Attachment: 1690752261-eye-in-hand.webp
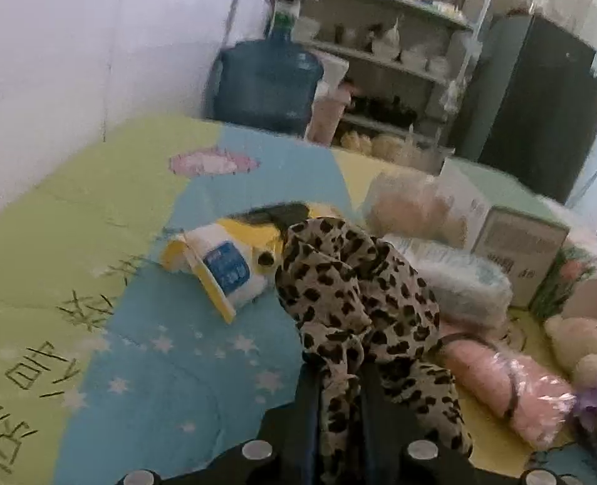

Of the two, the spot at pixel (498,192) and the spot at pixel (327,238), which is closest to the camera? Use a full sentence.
Of the spot at pixel (327,238) and the spot at pixel (498,192), the one nearer the lens is the spot at pixel (327,238).
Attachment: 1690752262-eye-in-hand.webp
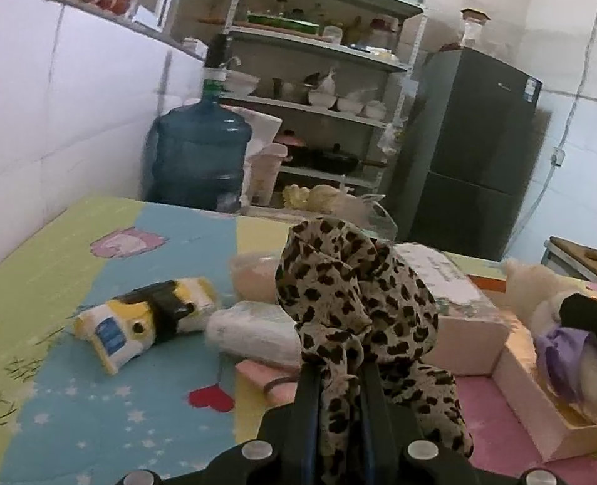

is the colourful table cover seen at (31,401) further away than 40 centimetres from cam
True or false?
false
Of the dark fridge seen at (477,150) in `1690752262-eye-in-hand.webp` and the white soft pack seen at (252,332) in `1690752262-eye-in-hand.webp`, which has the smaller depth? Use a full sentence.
Comparing how far the dark fridge seen at (477,150) in `1690752262-eye-in-hand.webp` and the white soft pack seen at (252,332) in `1690752262-eye-in-hand.webp` are from the camera, the nearer is the white soft pack.
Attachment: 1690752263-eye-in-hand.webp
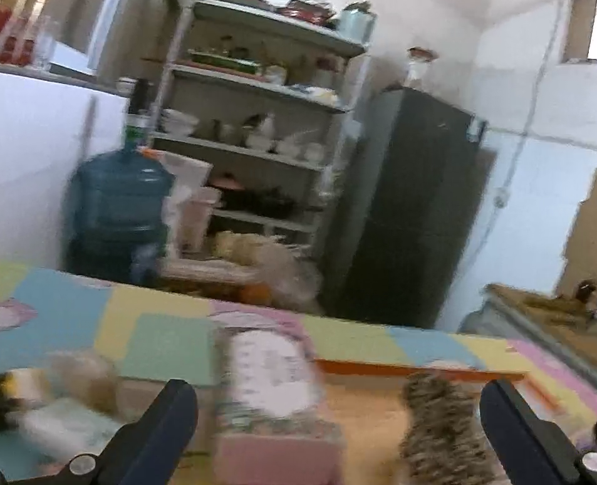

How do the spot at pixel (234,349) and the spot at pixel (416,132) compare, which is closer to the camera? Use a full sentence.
Depth-wise, of the spot at pixel (234,349) and the spot at pixel (416,132), the nearer is the spot at pixel (234,349).
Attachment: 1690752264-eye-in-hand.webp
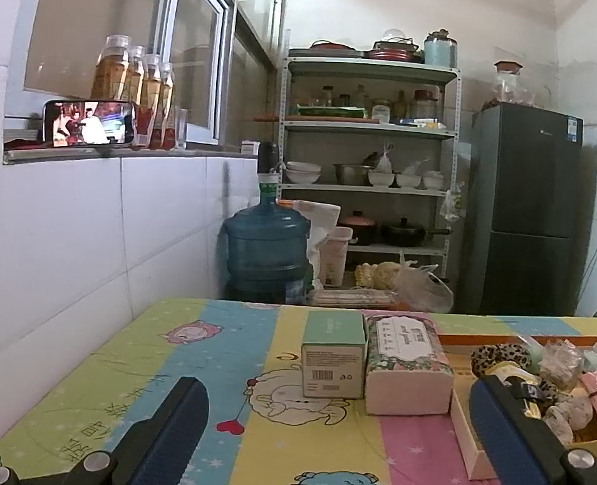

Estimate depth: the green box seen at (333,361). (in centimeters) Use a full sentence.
The green box seen at (333,361) is at a depth of 37.2 centimetres.
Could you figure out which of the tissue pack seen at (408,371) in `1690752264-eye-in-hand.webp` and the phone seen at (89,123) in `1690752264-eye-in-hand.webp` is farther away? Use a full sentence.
Checking the tissue pack seen at (408,371) in `1690752264-eye-in-hand.webp` against the phone seen at (89,123) in `1690752264-eye-in-hand.webp`, the farther from the camera turns out to be the phone.
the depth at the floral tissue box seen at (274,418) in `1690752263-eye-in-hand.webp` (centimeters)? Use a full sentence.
The floral tissue box seen at (274,418) in `1690752263-eye-in-hand.webp` appears at a camera distance of 22.7 centimetres.
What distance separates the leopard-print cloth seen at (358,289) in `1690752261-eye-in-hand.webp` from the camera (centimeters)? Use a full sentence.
Measured from the camera, the leopard-print cloth seen at (358,289) in `1690752261-eye-in-hand.webp` is 12.2 centimetres away.
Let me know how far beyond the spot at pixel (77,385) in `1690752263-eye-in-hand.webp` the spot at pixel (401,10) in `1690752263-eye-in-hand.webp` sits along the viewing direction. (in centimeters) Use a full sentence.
The front-to-back separation from the spot at pixel (77,385) in `1690752263-eye-in-hand.webp` back to the spot at pixel (401,10) in `1690752263-eye-in-hand.webp` is 197.3 centimetres.
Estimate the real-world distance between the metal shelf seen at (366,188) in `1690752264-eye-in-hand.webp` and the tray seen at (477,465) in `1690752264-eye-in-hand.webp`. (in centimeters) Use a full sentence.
The estimated distance from the tray seen at (477,465) in `1690752264-eye-in-hand.webp` to the metal shelf seen at (366,188) in `1690752264-eye-in-hand.webp` is 194.2 centimetres.
